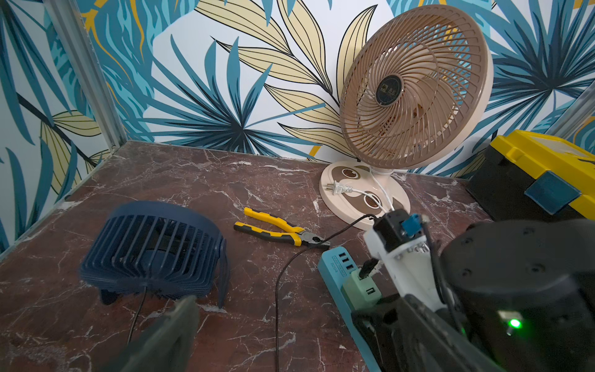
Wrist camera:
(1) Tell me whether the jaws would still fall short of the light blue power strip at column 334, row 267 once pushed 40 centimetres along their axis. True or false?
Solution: false
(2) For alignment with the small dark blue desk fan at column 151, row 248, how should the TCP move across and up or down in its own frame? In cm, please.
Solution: left by 14 centimetres, then down by 6 centimetres
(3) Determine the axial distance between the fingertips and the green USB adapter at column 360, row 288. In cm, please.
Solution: about 12 centimetres
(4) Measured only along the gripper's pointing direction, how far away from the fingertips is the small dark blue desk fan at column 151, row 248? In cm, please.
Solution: about 9 centimetres
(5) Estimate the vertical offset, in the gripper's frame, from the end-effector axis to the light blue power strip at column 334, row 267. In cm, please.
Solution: down by 17 centimetres
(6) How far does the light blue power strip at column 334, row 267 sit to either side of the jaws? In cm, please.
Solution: right by 6 centimetres
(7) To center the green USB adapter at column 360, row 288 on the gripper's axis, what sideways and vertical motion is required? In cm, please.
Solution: right by 8 centimetres, then down by 14 centimetres
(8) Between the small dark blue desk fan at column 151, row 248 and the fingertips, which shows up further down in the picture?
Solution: the fingertips
